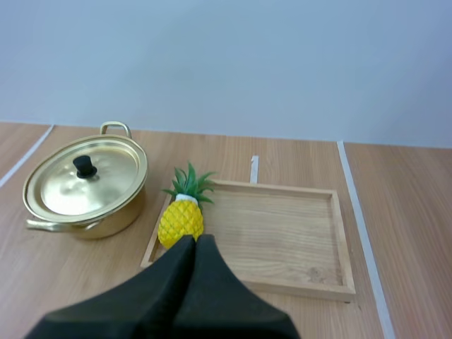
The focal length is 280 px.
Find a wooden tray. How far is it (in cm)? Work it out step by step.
Pixel: (280, 236)
Edges: (275, 292), (284, 186)
Apparent size = sqrt((284 - 275)**2 + (292 - 186)**2) = 106 px
Physical size ~ 13.1 cm
Depth = focal length * physical size / apparent size = 280 * 13.1 / 106 = 34.6 cm
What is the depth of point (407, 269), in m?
0.323
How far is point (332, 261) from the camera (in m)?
0.322
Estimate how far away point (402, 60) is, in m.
0.420
